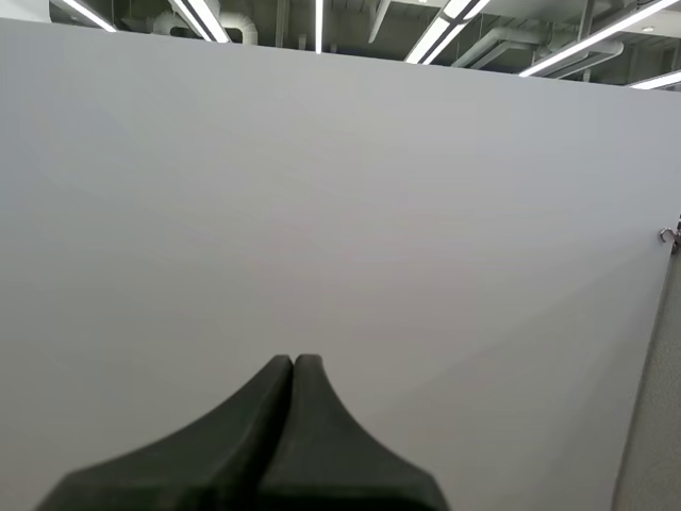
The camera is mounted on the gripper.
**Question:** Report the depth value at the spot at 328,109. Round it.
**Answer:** 0.41 m

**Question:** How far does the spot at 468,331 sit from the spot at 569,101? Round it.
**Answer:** 0.27 m

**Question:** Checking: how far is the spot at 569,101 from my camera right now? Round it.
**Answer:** 0.43 m

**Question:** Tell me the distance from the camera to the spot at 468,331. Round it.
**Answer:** 0.48 m

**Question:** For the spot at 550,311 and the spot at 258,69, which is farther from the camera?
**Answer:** The spot at 550,311

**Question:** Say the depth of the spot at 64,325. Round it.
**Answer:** 0.45 m

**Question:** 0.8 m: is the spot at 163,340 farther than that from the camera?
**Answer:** No

